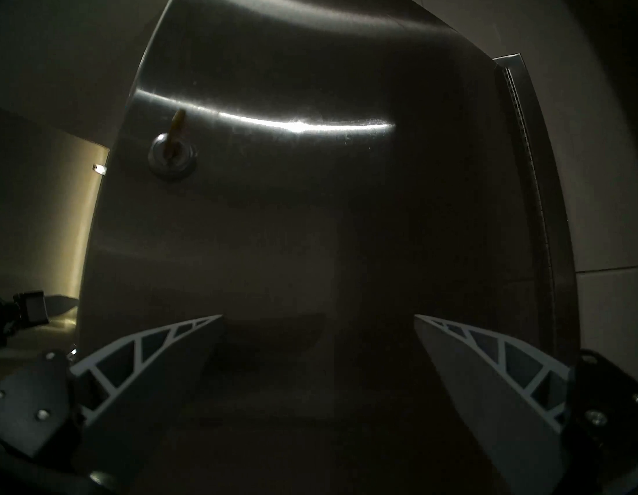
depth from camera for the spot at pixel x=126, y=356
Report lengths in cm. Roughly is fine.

7 cm

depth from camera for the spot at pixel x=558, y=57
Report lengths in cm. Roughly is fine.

30 cm

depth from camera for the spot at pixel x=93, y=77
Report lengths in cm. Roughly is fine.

99 cm

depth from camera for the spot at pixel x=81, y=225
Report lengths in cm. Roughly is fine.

99 cm

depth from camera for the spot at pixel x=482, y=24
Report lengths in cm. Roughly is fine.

37 cm

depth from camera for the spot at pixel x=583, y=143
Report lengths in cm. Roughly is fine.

28 cm

